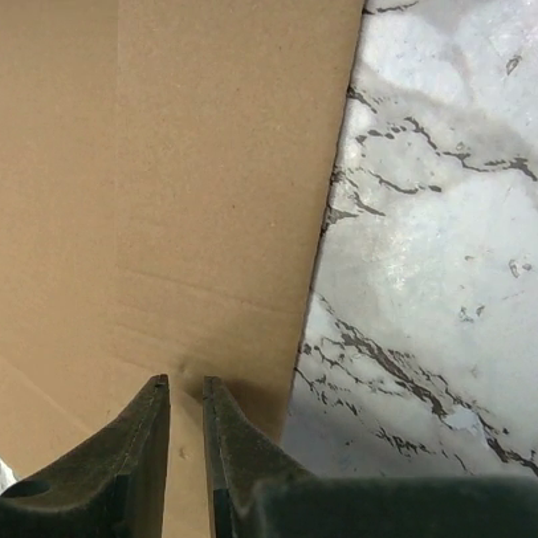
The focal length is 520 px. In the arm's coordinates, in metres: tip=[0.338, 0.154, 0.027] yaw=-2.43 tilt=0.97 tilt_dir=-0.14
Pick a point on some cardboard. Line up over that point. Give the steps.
Cardboard: pixel (130, 154)
Going straight down, the gripper lands at: (222, 376)
Offset right in the picture ≈ -0.038 m
Offset up in the picture ≈ 0.070 m
Picture right, in the arm's axes = (cos(yaw), sin(yaw)) = (cos(-2.43), sin(-2.43)) = (-0.757, -0.653)
Picture up, in the arm's axes = (-sin(yaw), cos(yaw)) = (0.653, -0.757)
Move = offset right * picture right + offset up * picture up = -0.038 * (-0.757, -0.653) + 0.070 * (0.653, -0.757) = (0.074, -0.028) m
New position = tip + move = (0.338, 0.154) + (0.074, -0.028) = (0.412, 0.126) m
Length of the move = sqrt(0.074^2 + (-0.028)^2) = 0.079 m
Lined up already (within 0.02 m)? 0.079 >= 0.02, so no
